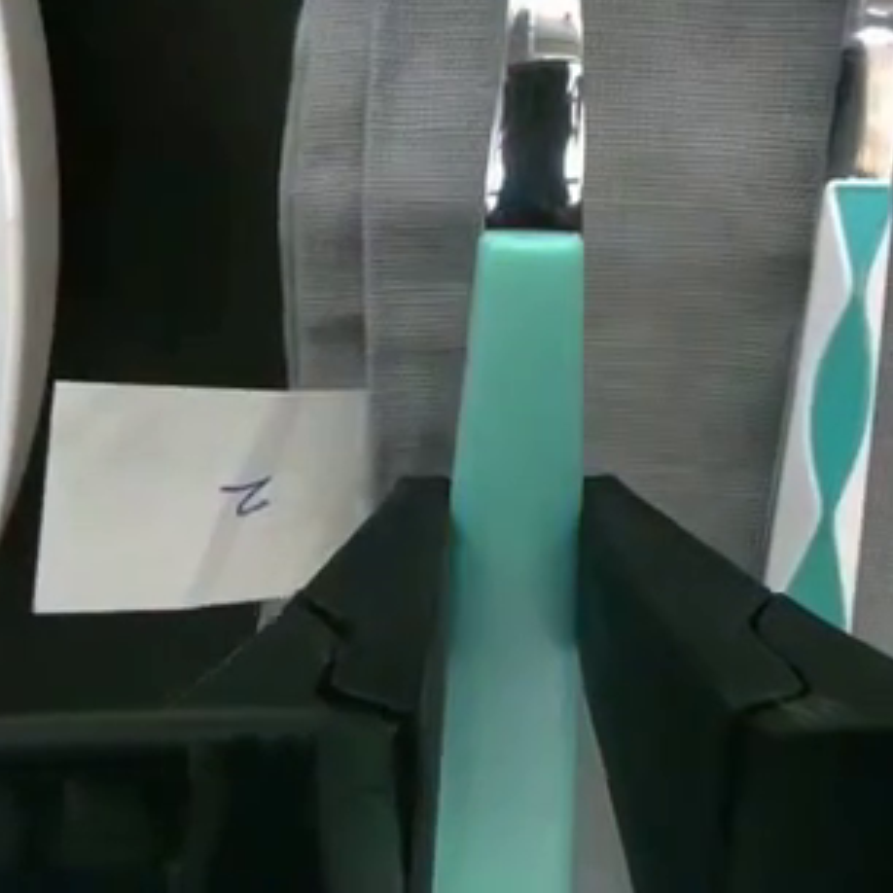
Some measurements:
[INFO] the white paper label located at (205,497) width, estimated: 25 millimetres
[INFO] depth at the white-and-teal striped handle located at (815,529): 106 millimetres
